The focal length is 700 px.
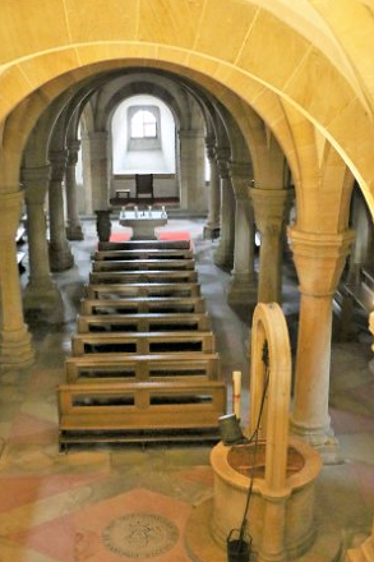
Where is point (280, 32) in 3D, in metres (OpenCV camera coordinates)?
(0.61, -1.62, 4.67)

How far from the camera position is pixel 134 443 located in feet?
26.5

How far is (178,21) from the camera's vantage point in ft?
14.7

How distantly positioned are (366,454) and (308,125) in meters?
3.73

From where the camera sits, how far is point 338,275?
7.81 m

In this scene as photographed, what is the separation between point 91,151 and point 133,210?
4.73 meters

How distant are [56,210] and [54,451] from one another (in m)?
8.99

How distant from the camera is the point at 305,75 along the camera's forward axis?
4827 millimetres

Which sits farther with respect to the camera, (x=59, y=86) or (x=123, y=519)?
(x=59, y=86)

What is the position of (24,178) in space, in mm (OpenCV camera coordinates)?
(-3078, -1949, 13218)

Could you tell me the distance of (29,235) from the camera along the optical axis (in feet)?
44.7

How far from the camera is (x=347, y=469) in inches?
301

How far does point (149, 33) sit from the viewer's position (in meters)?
4.49

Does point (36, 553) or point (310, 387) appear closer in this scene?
point (36, 553)

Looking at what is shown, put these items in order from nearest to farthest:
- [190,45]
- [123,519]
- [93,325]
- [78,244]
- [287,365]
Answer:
[190,45] → [287,365] → [123,519] → [93,325] → [78,244]

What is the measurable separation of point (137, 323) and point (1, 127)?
3530 millimetres

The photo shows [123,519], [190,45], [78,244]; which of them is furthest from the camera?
[78,244]

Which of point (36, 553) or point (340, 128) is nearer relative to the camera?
point (340, 128)

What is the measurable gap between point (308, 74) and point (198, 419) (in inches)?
172

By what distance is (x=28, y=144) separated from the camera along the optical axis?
13114mm

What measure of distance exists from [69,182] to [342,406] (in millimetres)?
11911

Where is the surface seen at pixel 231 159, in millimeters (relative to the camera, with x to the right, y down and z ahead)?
(850, -2327, 13494)

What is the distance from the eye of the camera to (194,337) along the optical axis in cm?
895
